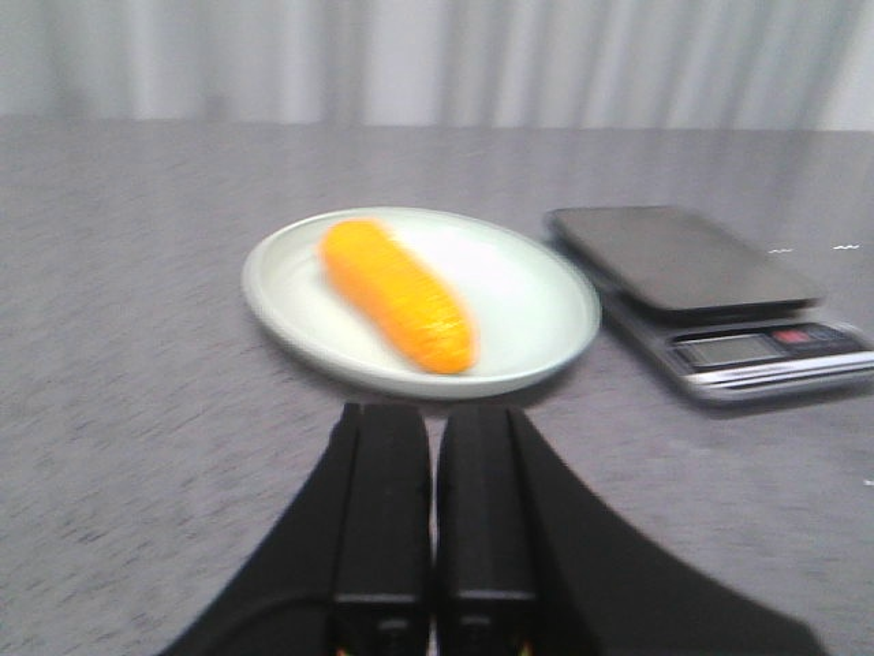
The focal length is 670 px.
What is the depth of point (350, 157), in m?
0.648
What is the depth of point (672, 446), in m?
0.330
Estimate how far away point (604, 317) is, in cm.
41.8
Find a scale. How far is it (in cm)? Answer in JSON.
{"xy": [729, 321], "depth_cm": 40.0}
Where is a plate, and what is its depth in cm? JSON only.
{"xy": [533, 306], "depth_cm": 41.4}
